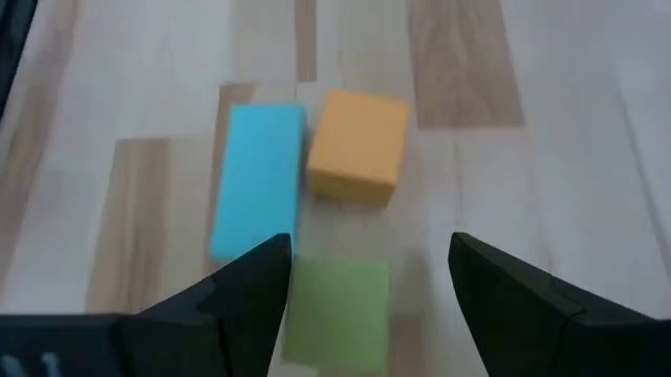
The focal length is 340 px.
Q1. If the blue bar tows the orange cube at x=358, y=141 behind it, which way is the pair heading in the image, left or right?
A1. left

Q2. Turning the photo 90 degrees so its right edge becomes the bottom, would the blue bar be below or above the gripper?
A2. above

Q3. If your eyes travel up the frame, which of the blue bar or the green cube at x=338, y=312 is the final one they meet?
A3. the blue bar

